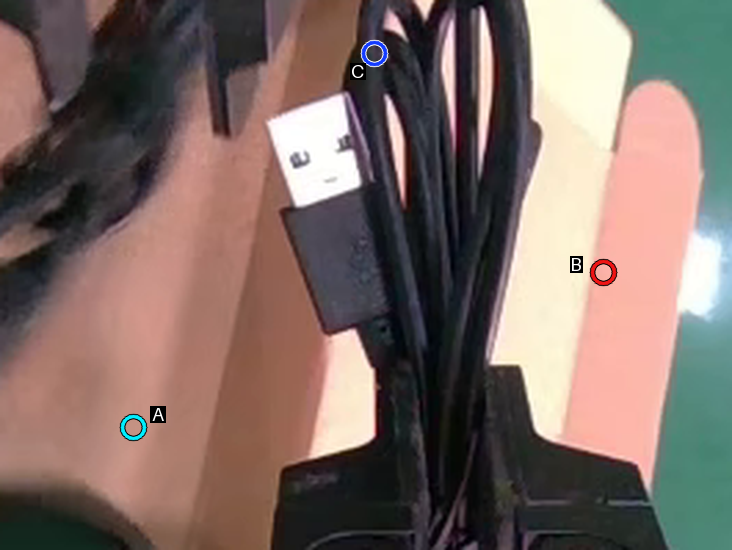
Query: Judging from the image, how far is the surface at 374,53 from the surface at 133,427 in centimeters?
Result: 30 centimetres
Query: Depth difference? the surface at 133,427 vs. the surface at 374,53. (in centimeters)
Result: 28 centimetres
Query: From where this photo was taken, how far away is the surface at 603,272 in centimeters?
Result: 56 centimetres
